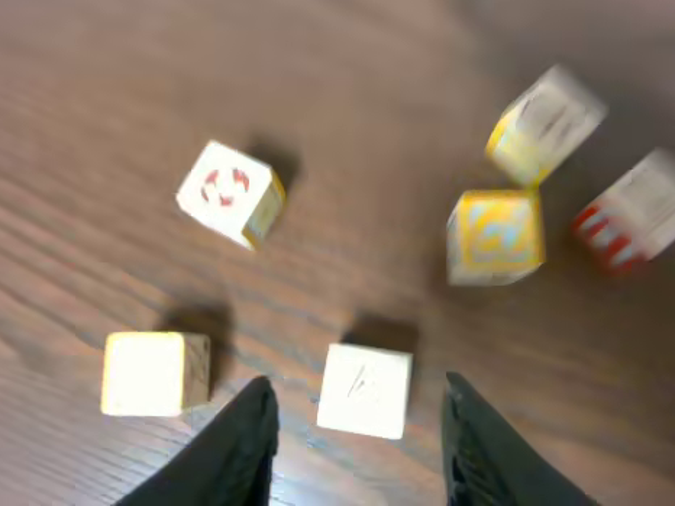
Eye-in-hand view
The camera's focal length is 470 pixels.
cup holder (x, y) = No cup holder in this image.
